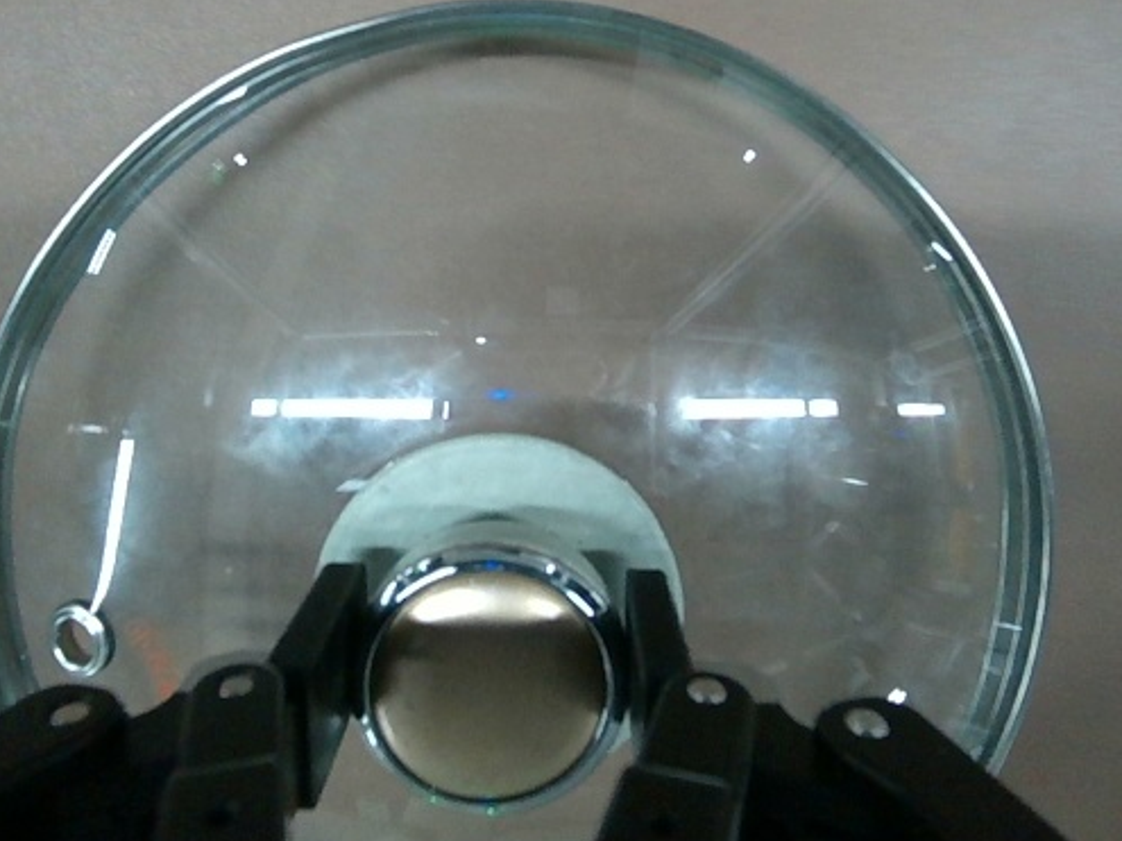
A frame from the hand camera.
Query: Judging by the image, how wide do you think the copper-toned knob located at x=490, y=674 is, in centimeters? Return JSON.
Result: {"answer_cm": 3.6}
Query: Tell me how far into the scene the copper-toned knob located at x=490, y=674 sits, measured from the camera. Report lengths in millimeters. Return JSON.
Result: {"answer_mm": 130}
